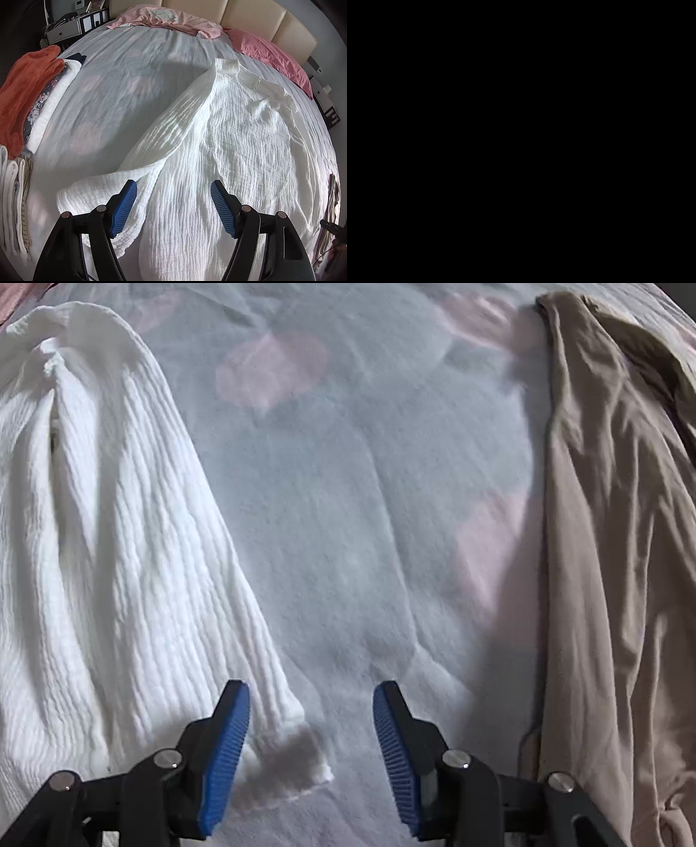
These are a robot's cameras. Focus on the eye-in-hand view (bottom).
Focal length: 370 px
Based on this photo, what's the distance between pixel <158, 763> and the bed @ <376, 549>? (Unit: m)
0.133 m

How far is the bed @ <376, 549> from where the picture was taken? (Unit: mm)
175 mm

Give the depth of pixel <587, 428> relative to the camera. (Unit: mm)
166 mm

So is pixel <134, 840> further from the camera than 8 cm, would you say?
no

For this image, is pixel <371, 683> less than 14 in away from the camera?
yes

